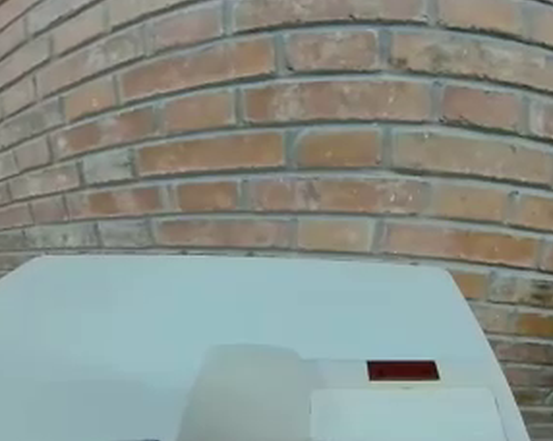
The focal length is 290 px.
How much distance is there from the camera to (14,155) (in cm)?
47.7

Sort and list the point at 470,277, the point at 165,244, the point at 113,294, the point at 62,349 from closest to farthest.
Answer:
the point at 62,349 → the point at 113,294 → the point at 470,277 → the point at 165,244

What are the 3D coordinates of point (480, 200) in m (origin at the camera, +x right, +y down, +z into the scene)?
(0.266, -0.039, 0.363)

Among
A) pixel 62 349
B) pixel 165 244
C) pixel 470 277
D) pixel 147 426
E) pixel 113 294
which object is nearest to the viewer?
pixel 147 426

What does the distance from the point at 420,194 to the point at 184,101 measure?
33.5 cm

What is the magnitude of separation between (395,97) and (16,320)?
22.68 inches

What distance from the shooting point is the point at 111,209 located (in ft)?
1.558

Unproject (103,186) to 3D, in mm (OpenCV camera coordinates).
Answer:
(-293, -71, 464)

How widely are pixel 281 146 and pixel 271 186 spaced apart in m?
0.056

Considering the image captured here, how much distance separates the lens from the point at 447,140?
0.354 metres

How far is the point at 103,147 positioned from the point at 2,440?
0.434 meters

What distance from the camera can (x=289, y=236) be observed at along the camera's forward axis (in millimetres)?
432

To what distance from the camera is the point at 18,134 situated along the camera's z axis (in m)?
0.460

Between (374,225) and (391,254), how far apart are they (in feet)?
0.164

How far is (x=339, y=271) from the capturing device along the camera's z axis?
0.397 meters

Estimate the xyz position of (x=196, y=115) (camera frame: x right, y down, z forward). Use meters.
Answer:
(-0.106, -0.149, 0.403)

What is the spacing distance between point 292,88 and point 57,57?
391 mm

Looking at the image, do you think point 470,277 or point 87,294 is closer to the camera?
point 87,294

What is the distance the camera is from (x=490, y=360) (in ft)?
0.728

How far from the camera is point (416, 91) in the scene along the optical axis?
346mm

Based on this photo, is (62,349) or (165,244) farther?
(165,244)

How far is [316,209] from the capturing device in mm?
413

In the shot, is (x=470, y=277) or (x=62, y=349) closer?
(x=62, y=349)
